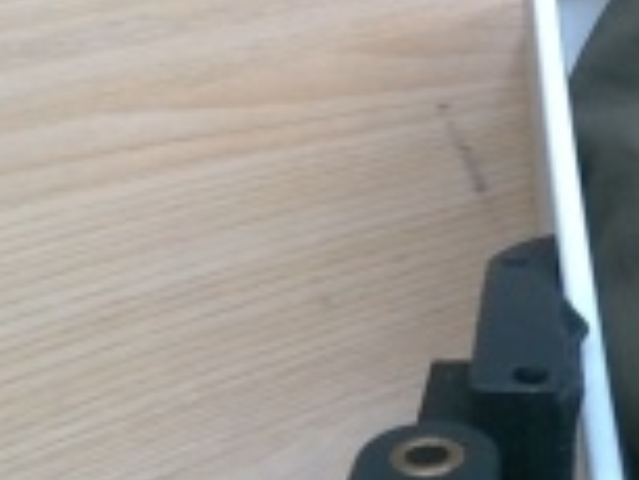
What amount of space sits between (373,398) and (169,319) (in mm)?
46

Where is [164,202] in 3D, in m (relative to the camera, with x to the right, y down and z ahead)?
(-0.033, -0.008, 0.217)

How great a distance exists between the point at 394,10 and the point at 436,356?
0.343 ft

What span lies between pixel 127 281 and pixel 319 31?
0.084m

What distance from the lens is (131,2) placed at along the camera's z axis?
0.255 metres

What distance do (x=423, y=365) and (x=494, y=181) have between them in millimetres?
51

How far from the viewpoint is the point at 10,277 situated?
0.684 ft

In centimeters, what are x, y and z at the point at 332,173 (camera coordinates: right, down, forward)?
(0.4, -1.6, 21.7)

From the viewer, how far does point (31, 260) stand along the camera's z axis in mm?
210

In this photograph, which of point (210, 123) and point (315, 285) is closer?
point (315, 285)

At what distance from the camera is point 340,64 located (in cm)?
23.7

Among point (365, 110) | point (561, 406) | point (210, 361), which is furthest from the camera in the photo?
point (365, 110)

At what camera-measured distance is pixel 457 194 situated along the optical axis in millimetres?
211

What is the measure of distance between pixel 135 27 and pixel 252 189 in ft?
0.204

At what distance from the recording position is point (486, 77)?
0.231 meters

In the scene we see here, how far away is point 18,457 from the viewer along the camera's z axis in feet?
0.607

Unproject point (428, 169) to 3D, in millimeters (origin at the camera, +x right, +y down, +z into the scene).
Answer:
(26, -17, 216)

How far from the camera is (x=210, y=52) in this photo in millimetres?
242

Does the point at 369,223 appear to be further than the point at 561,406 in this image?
Yes

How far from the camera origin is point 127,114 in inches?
9.13

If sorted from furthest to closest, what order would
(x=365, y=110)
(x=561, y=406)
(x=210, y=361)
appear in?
(x=365, y=110) > (x=210, y=361) > (x=561, y=406)

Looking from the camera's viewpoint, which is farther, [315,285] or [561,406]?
[315,285]

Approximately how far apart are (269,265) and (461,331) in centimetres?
4.4
